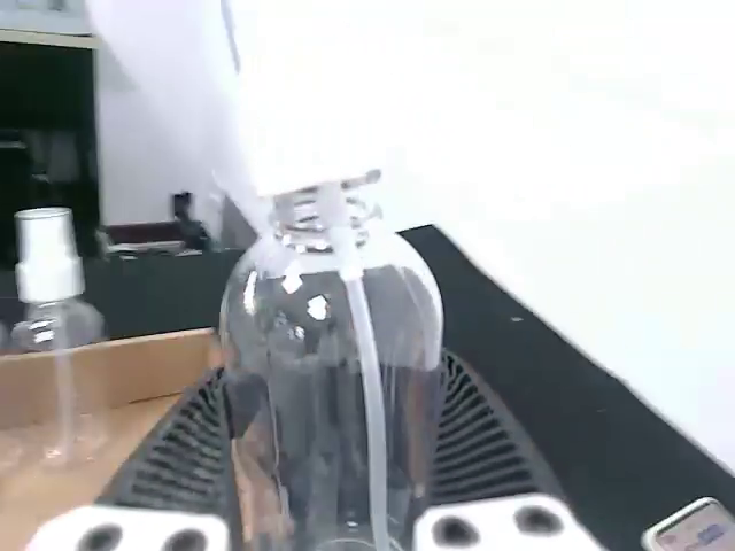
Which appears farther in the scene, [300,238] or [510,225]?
[510,225]

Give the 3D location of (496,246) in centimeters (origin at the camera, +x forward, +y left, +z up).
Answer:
(58.5, -15.2, 2.4)

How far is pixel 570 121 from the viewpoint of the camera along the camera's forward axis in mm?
486

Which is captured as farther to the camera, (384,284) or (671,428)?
(671,428)

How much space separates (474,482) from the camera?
86 millimetres

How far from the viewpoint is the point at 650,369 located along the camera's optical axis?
0.467 metres

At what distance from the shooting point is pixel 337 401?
100mm

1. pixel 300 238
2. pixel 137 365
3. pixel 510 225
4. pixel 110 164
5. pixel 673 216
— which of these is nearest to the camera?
pixel 300 238

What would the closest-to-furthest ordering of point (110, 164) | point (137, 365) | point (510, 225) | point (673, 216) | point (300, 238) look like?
point (300, 238), point (137, 365), point (673, 216), point (510, 225), point (110, 164)

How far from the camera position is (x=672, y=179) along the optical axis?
426 mm

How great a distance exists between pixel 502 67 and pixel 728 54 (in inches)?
8.13

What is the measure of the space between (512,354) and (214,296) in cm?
25.7

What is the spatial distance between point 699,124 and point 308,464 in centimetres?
42.7

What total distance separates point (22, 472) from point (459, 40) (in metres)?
0.545

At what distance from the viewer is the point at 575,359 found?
0.464m

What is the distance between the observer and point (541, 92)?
1.651ft

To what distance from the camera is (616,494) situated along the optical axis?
347 mm

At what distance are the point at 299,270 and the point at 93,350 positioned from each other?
26.5 centimetres

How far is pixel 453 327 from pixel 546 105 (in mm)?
233

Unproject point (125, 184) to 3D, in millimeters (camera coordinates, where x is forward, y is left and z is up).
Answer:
(1584, 712, 253)

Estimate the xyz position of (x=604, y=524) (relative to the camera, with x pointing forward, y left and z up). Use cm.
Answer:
(32.3, -15.0, -15.8)

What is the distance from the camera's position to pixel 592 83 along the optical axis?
0.461 m

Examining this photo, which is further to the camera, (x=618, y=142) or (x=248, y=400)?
(x=618, y=142)
